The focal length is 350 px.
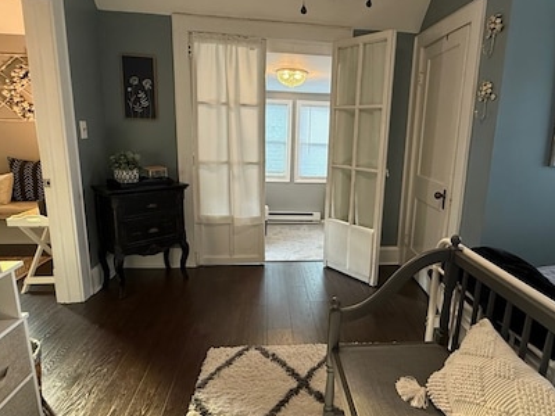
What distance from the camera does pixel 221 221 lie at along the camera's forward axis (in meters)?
3.48

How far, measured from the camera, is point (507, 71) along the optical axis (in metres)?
1.88

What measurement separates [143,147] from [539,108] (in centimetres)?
306

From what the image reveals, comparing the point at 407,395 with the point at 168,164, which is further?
the point at 168,164

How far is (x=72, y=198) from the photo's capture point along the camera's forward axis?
2.62 m

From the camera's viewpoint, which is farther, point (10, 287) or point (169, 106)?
point (169, 106)

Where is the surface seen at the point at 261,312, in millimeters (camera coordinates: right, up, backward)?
(-95, -773, -2642)

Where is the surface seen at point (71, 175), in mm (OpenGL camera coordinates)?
(-1384, 229, -2585)

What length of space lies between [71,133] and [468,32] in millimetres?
2776

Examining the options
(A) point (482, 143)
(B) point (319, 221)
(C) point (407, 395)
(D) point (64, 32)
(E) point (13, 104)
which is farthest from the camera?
(B) point (319, 221)

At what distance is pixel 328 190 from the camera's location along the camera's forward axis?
342cm

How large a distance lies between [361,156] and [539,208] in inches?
56.8

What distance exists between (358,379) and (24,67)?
14.8ft

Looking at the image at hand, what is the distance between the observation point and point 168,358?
84.8 inches

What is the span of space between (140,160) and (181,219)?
660 mm

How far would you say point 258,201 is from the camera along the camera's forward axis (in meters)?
3.47

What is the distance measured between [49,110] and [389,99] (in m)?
2.40

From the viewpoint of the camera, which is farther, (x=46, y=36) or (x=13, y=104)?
(x=13, y=104)

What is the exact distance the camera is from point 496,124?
1949 millimetres

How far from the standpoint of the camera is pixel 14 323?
1.48 meters

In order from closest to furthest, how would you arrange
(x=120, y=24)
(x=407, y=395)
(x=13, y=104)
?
(x=407, y=395)
(x=120, y=24)
(x=13, y=104)

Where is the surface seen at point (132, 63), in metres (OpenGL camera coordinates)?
(-1.19, 1.23, -3.12)

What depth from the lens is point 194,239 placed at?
11.4 ft
